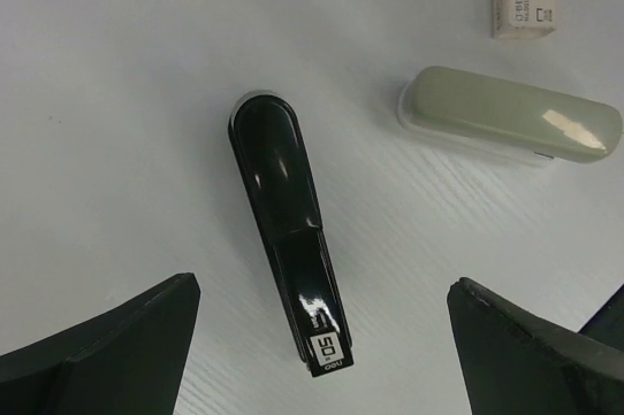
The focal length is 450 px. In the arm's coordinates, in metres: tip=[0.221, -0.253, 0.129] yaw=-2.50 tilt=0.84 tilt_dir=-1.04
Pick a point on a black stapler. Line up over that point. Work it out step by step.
Black stapler: pixel (264, 132)
Where the gripper would land: (305, 267)
Error right in the picture ≈ -0.019 m
Error up in the picture ≈ 0.059 m
Picture right, in the arm's axes = (cos(yaw), sin(yaw)) = (cos(-2.50), sin(-2.50)) = (-0.801, -0.598)
Picture up, in the arm's axes = (-sin(yaw), cos(yaw)) = (0.598, -0.801)
Move = error right × picture right + error up × picture up = -0.019 × (-0.801, -0.598) + 0.059 × (0.598, -0.801) = (0.051, -0.036) m
Target = tip + move = (0.221, -0.253) + (0.051, -0.036) = (0.272, -0.289) m
Distance to move = √(0.051² + (-0.036)²) = 0.062 m
Lined up to begin with (within 0.02 m)? 0.062 ≥ 0.02, so no
